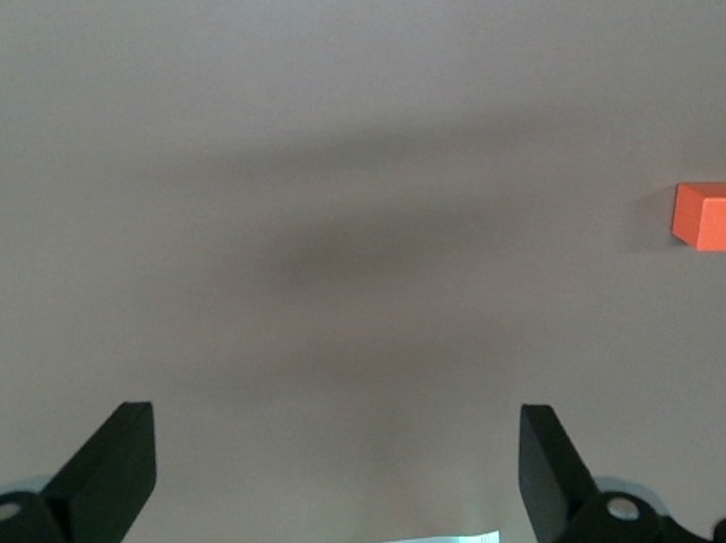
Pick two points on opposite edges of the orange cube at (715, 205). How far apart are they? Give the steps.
True span ≈ 6.1 cm
Edge pixels: (715, 182), (715, 249)
Apparent span = 249 - 182 = 67 px
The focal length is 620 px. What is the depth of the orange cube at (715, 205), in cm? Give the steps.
Depth = focal length * true span / apparent span = 620 * 6.1 / 67 = 56.4 cm
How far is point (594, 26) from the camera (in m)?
0.527
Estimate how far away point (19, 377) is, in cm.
59.8
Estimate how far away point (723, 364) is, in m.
0.620
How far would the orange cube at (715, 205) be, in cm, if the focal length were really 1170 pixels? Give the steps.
Depth = focal length * true span / apparent span = 1170 * 6.1 / 67 = 106.5 cm
